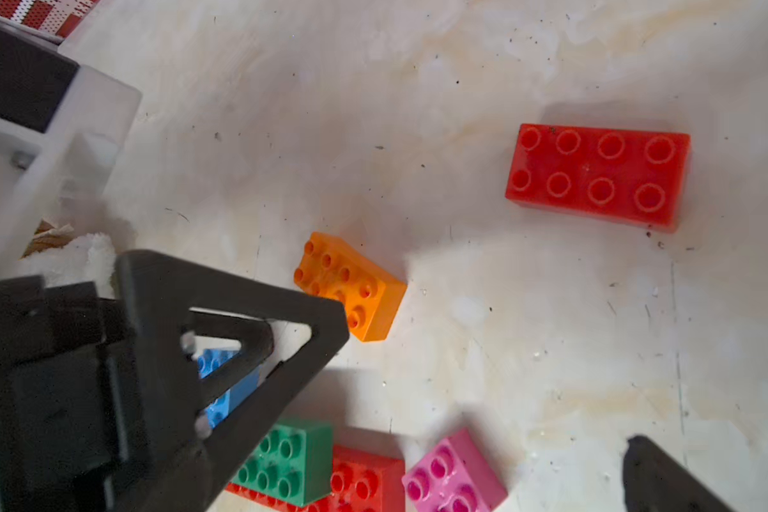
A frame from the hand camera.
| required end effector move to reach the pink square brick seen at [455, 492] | 2.0 centimeters to the right, 9.0 centimeters down, 5.4 centimeters forward |
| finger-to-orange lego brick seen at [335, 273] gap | 15.5 centimeters |
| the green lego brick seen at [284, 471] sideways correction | 6.2 centimeters to the left |
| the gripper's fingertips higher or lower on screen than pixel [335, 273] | lower |
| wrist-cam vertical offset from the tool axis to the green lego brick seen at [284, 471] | 11.3 centimeters down |
